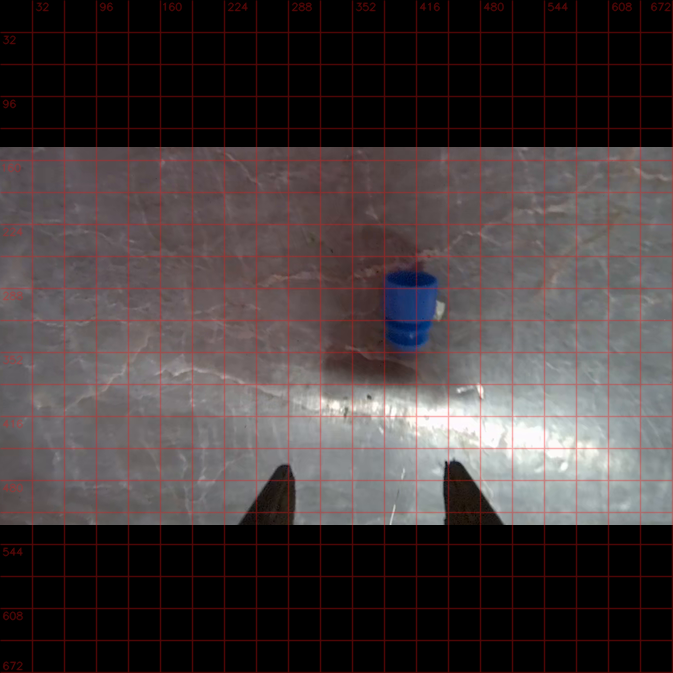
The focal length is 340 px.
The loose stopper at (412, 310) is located 1.8 inches from the end effector's fingertips.
